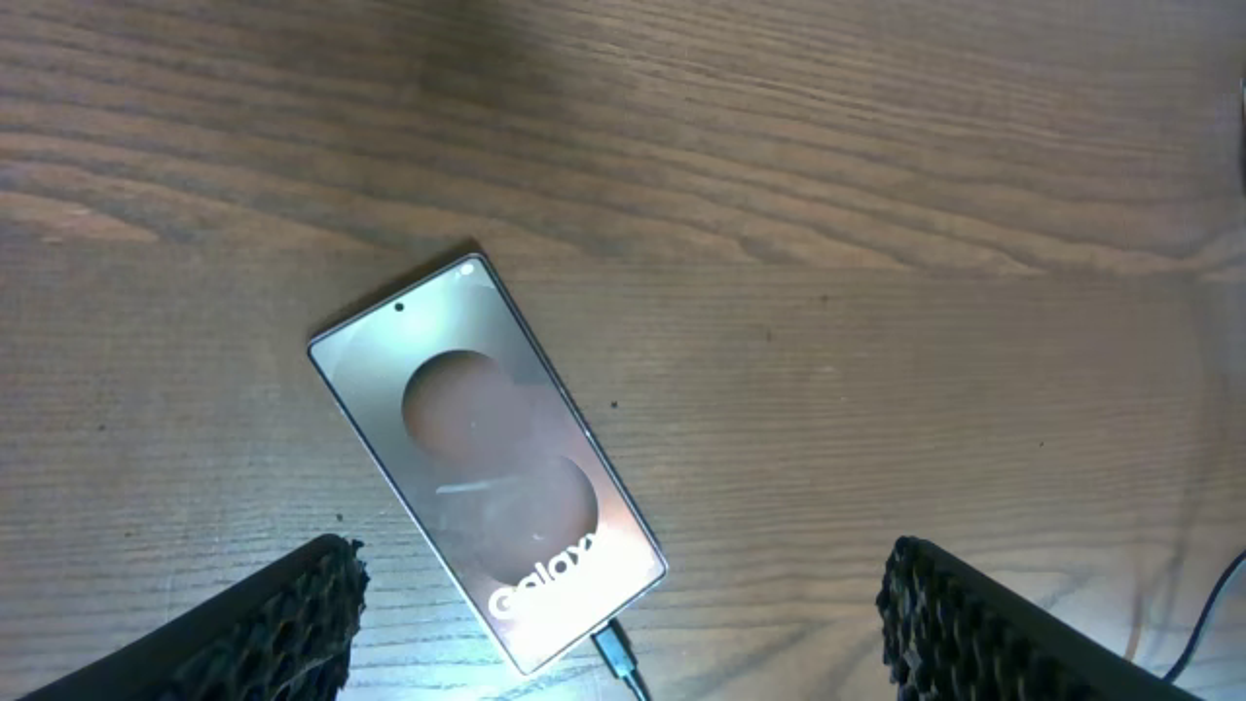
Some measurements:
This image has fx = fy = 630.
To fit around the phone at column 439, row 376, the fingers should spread 7.9 centimetres.
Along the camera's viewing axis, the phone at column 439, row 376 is 25.6 centimetres out.
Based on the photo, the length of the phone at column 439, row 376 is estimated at 16.5 centimetres.
